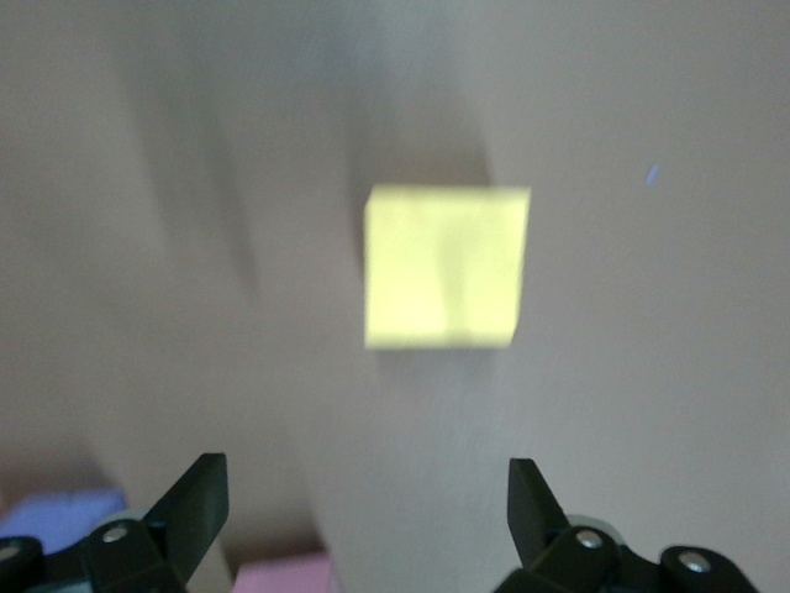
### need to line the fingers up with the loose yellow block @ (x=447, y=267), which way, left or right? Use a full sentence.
To line up with the loose yellow block @ (x=447, y=267), the gripper must shift right.

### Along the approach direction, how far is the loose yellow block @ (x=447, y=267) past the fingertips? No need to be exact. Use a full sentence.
The forward distance from the fingertips along the gripper's axis to the loose yellow block @ (x=447, y=267) is 3 cm.

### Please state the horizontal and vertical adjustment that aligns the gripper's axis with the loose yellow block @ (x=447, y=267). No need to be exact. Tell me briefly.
Shift 3 cm right and 7 cm up.

